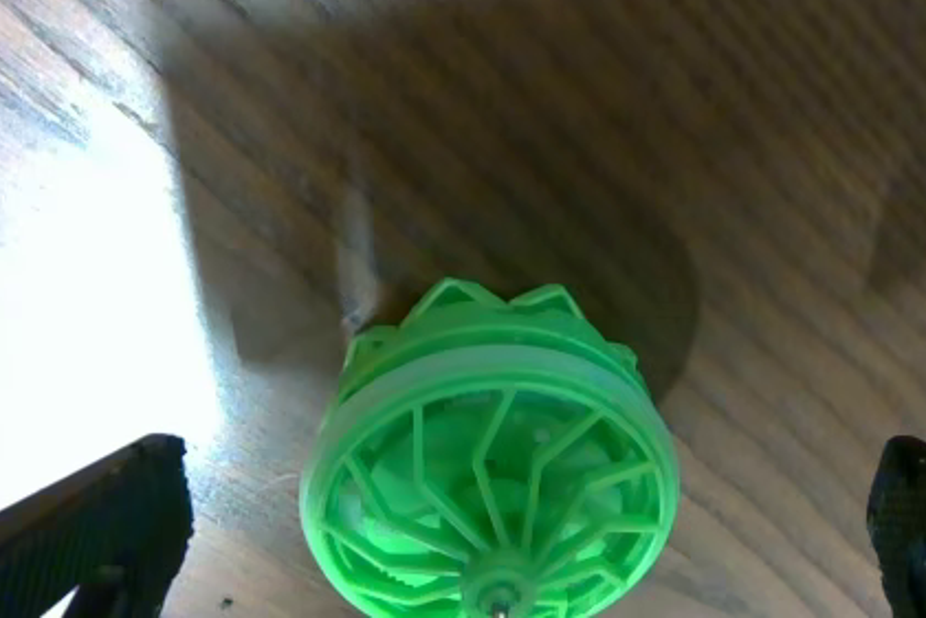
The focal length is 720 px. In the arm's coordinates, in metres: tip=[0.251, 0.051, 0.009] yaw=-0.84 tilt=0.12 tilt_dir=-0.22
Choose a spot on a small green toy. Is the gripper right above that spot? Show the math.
Small green toy: at (493, 482)
Going straight down, the gripper lands at: (512, 476)
Error right in the picture: about -0.003 m
Error up in the picture: about 0.001 m
Picture right, in the arm's axes = (cos(yaw), sin(yaw)) = (cos(-0.84), sin(-0.84)) = (0.667, -0.745)
Picture up, in the arm's axes = (-sin(yaw), cos(yaw)) = (0.745, 0.667)
Move = error right * picture right + error up * picture up = -0.003 * (0.667, -0.745) + 0.001 * (0.745, 0.667) = (-0.001, 0.003) m
Target = tip + move = (0.251, 0.051) + (-0.001, 0.003) = (0.250, 0.054) m
Length of the move = sqrt((-0.001)^2 + 0.003^2) = 0.003 m
Lined up (within 0.02 m)? 0.003 < 0.02, so yes
